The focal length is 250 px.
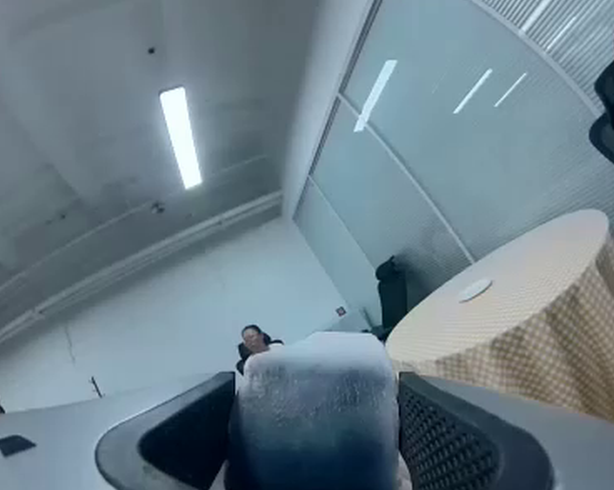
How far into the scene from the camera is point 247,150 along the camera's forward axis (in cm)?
351.9

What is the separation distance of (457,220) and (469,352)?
1228 millimetres

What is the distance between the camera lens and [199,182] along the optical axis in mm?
2560

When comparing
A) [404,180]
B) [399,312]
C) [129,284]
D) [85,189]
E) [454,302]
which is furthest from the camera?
[129,284]

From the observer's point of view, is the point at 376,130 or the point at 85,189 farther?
the point at 85,189

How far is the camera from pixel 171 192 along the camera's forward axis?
10.861 feet

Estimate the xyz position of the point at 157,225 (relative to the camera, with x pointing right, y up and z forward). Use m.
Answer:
(-2.175, 0.286, 3.378)

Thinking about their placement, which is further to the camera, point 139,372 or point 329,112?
point 139,372

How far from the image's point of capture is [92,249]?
3.030m

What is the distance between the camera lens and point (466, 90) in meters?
1.087

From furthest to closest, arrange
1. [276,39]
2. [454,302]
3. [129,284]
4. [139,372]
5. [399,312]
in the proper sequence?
[129,284] > [139,372] > [276,39] > [399,312] > [454,302]

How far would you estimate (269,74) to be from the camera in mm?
2524

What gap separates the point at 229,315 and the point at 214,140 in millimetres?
2321

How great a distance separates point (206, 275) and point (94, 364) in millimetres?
2069

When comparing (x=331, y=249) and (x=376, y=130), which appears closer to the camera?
(x=376, y=130)

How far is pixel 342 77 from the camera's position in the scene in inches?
68.38

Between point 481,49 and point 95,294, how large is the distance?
4.785 m

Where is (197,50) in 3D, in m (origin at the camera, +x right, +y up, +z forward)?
(-1.088, 1.929, 2.042)

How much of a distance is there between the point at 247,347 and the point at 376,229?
1.546m

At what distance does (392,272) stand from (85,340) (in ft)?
13.435

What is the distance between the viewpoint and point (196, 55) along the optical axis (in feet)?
6.823

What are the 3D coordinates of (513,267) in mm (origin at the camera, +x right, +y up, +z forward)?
(762, -80, 774)

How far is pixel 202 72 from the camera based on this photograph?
2268 millimetres
